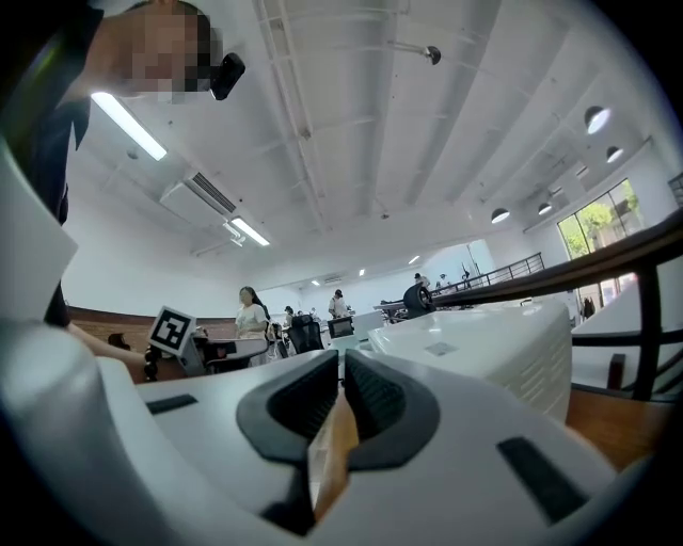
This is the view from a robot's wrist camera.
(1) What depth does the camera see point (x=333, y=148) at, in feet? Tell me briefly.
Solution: The camera is 7.3 feet from point (x=333, y=148).
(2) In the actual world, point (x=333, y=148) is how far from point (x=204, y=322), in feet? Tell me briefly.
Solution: Straight line: 13.4 feet.
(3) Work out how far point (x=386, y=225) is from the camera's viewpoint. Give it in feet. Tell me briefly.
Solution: Looks like 13.9 feet.
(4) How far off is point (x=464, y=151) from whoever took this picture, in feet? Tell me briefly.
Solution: Around 8.0 feet.
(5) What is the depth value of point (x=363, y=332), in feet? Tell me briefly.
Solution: Point (x=363, y=332) sits about 4.7 feet away.
